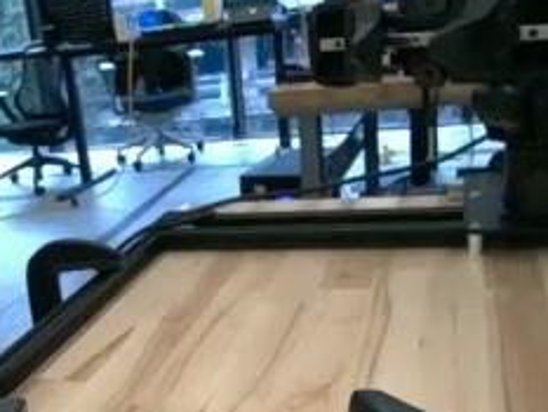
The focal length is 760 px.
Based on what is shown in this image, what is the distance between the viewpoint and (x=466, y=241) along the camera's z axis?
0.754 m

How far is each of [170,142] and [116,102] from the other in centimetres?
42.7

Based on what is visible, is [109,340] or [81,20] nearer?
[109,340]

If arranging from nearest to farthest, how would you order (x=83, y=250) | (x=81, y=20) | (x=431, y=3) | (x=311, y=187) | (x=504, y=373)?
(x=504, y=373)
(x=431, y=3)
(x=83, y=250)
(x=311, y=187)
(x=81, y=20)

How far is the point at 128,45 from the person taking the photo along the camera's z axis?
429.5cm

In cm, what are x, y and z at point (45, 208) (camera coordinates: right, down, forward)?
(-137.9, 0.4, 449.3)

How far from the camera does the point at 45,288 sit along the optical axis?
0.711 m

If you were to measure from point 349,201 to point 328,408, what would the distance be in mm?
432

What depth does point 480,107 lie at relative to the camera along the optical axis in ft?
2.416

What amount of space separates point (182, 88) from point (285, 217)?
13.123 ft

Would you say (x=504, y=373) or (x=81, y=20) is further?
(x=81, y=20)

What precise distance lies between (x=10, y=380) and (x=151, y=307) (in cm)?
16.2

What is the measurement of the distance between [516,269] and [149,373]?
32.7 centimetres

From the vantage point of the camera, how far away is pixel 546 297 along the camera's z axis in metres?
0.622

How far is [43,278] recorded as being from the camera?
27.88 inches

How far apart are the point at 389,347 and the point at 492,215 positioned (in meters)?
0.247

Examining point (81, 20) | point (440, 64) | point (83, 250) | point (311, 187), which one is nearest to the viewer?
point (440, 64)

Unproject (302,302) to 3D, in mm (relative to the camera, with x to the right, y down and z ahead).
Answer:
(21, 80, 643)

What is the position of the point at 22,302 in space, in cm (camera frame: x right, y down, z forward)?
(-104.4, 39.5, 303.8)

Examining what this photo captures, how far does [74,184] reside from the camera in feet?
16.143

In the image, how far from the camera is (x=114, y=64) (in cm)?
476.0

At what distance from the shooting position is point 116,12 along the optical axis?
438.1 centimetres
